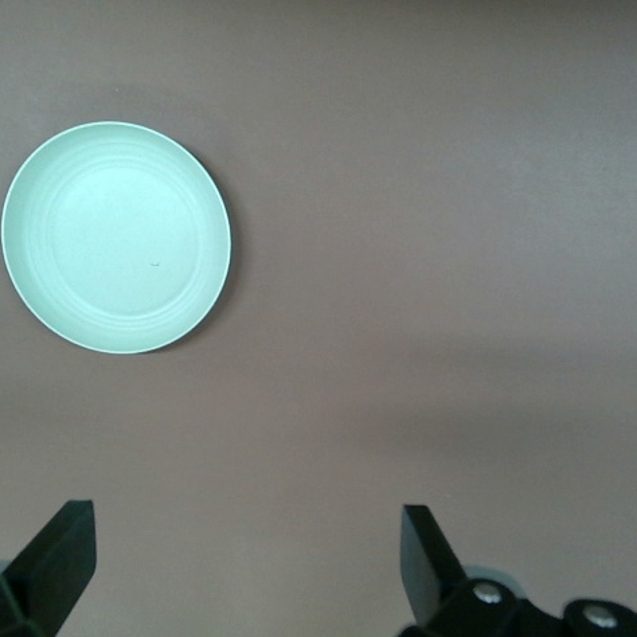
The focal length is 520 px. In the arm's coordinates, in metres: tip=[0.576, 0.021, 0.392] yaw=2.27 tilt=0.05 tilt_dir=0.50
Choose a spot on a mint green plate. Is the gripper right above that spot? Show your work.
Mint green plate: at (117, 227)
Going straight down, the gripper lands at: (276, 321)
Gap right in the picture: about -0.161 m
Gap up in the picture: about 0.100 m
Picture right, in the arm's axes = (cos(yaw), sin(yaw)) = (cos(2.27), sin(2.27)) = (-0.644, 0.765)
Picture up, in the arm's axes = (-sin(yaw), cos(yaw)) = (-0.765, -0.644)
Move = gap right * picture right + gap up * picture up = -0.161 * (-0.644, 0.765) + 0.100 * (-0.765, -0.644) = (0.027, -0.188) m
New position = tip + move = (0.576, 0.021) + (0.027, -0.188) = (0.603, -0.167) m
Distance to move = sqrt(0.027^2 + (-0.188)^2) = 0.190 m
Lined up (within 0.02 m)? 0.190 >= 0.02, so no
